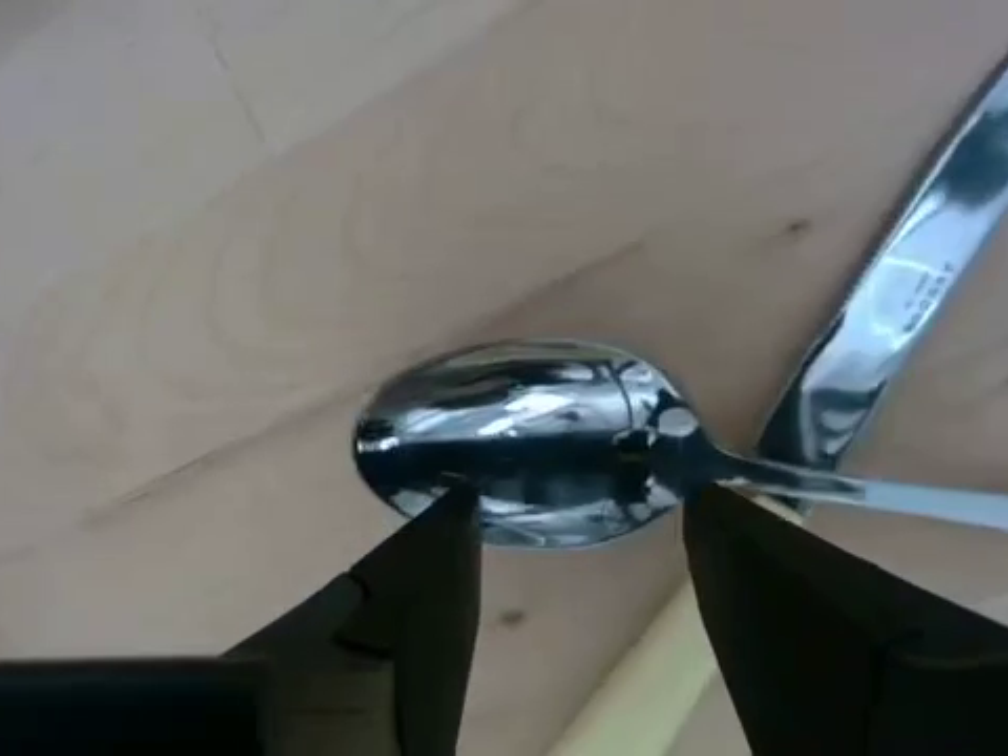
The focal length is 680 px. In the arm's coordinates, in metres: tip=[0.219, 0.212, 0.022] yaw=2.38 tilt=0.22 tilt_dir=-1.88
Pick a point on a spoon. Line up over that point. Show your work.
Spoon: at (519, 439)
Spot straight below the gripper: (577, 494)
Gap right in the picture ≈ -0.009 m
Gap up in the picture ≈ 0.009 m
Picture right, in the arm's axes = (cos(yaw), sin(yaw)) = (cos(2.38), sin(2.38)) = (-0.724, 0.690)
Picture up, in the arm's axes = (-sin(yaw), cos(yaw)) = (-0.690, -0.724)
Move = gap right × picture right + gap up × picture up = -0.009 × (-0.724, 0.690) + 0.009 × (-0.690, -0.724) = (0.000, -0.013) m
New position = tip + move = (0.219, 0.212) + (0.000, -0.013) = (0.219, 0.199) m
Length of the move = √(0.000² + (-0.013)²) = 0.013 m
Lined up already (within 0.02 m)? 0.013 < 0.02, so yes
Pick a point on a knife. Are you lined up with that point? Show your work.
Knife: at (929, 274)
Spot straight below the gripper: (577, 494)
Gap right in the picture ≈ 0.065 m
Gap up in the picture ≈ 0.036 m
Picture right, in the arm's axes = (cos(yaw), sin(yaw)) = (cos(2.38), sin(2.38)) = (-0.724, 0.690)
Picture up, in the arm's axes = (-sin(yaw), cos(yaw)) = (-0.690, -0.724)
Move = gap right × picture right + gap up × picture up = 0.065 × (-0.724, 0.690) + 0.036 × (-0.690, -0.724) = (-0.072, 0.019) m
New position = tip + move = (0.219, 0.212) + (-0.072, 0.019) = (0.147, 0.231) m
Length of the move = √((-0.072)² + 0.019²) = 0.074 m
Lined up (within 0.02 m)? 0.074 ≥ 0.02, so no
